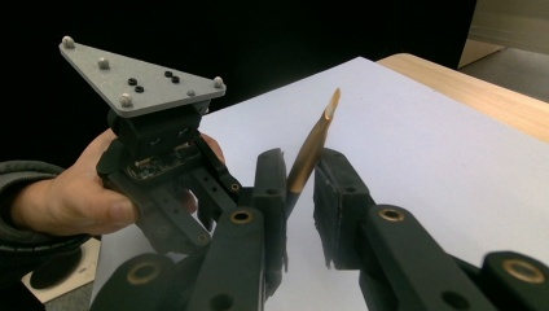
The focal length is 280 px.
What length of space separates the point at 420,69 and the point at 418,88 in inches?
4.59

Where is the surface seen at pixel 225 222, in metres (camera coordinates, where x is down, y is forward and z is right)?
(0.016, 0.069, -0.012)

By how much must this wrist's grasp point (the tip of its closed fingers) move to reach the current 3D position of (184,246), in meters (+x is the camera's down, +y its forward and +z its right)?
(0.045, 0.045, -0.059)

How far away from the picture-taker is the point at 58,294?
1.14 meters

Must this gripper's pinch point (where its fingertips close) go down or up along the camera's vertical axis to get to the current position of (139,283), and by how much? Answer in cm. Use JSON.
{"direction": "down", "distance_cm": 1.7}

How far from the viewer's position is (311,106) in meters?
0.46

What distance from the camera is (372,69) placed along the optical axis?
513 millimetres

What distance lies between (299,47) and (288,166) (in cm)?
76.5

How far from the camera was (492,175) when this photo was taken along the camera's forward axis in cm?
28.3

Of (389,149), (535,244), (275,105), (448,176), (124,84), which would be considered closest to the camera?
(124,84)

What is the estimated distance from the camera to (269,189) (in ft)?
0.26

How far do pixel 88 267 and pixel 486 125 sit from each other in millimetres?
1479

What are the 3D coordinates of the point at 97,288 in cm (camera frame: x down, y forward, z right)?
(13.4, 28.0, -17.7)

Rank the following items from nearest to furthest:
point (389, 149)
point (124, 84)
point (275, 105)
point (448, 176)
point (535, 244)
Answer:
point (124, 84) → point (535, 244) → point (448, 176) → point (389, 149) → point (275, 105)

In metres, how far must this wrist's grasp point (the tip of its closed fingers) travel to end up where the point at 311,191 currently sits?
0.21

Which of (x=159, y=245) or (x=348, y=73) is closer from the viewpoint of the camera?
(x=159, y=245)

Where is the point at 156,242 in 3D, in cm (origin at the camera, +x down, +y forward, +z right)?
(4.9, 15.5, -6.5)

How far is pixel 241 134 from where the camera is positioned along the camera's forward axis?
445mm

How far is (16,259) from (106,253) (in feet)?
0.34

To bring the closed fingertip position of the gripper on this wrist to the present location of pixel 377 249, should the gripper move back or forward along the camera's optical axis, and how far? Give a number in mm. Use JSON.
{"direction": "back", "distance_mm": 50}

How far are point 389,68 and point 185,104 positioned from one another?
50.1cm

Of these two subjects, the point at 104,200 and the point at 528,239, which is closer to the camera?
the point at 104,200

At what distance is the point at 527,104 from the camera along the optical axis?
0.38 metres

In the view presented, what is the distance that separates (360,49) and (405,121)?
32.86 inches

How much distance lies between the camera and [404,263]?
0.174 feet

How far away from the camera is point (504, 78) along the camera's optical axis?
4.991 feet

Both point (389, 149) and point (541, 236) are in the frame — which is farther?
point (389, 149)
